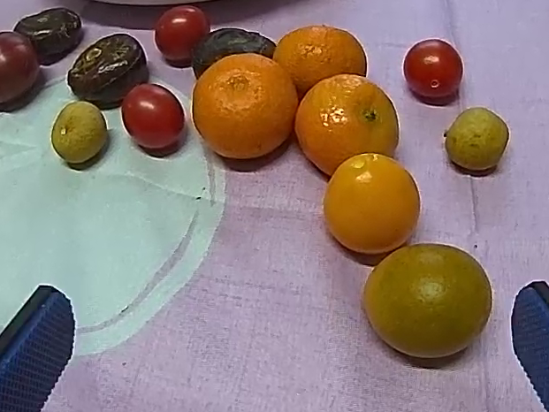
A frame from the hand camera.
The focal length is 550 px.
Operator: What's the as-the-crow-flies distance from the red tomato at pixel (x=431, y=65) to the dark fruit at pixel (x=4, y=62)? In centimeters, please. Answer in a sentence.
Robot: Going straight from the red tomato at pixel (x=431, y=65) to the dark fruit at pixel (x=4, y=62) covers 21.9cm.
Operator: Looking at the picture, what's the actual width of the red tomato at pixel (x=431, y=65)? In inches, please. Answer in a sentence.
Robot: To grasp the red tomato at pixel (x=431, y=65), the gripper must open about 1.2in.
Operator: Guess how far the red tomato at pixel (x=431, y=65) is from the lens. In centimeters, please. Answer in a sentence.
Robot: The red tomato at pixel (x=431, y=65) lies at roughly 25.6cm from the camera.
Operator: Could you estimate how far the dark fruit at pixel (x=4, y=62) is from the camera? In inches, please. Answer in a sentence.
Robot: The dark fruit at pixel (x=4, y=62) appears at a camera distance of 10.1in.
